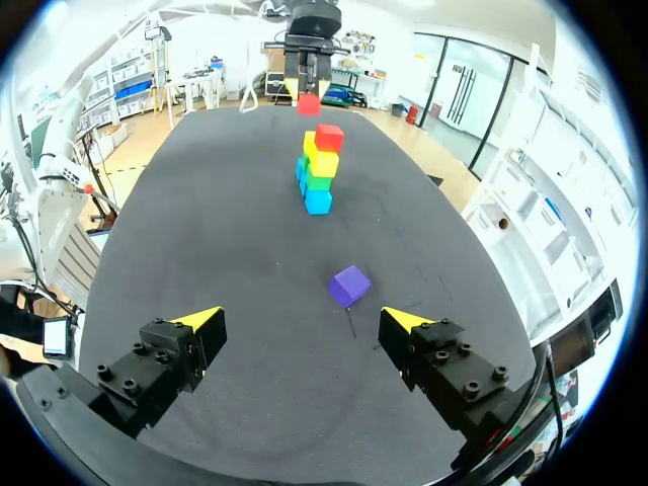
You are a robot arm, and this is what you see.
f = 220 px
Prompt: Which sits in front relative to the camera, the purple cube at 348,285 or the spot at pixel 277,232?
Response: the purple cube at 348,285

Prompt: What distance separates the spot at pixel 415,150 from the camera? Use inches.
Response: 103.4 inches

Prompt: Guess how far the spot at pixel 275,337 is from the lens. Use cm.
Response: 19.2 centimetres

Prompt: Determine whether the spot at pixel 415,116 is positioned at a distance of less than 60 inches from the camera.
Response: no

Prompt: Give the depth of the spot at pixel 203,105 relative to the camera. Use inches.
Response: 110.3 inches

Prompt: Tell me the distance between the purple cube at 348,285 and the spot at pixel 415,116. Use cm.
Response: 470.0 centimetres

